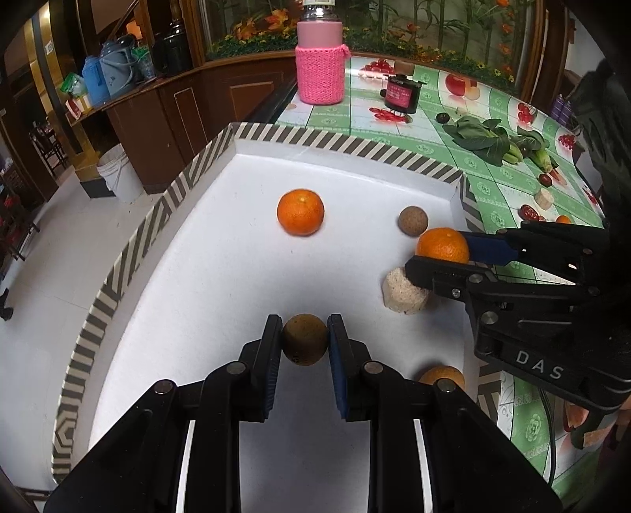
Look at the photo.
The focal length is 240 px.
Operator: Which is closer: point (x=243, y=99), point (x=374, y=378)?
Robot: Closer: point (x=374, y=378)
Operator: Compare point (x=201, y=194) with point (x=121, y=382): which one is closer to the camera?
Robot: I'd say point (x=121, y=382).
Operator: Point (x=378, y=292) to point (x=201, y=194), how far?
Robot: 15.7 cm
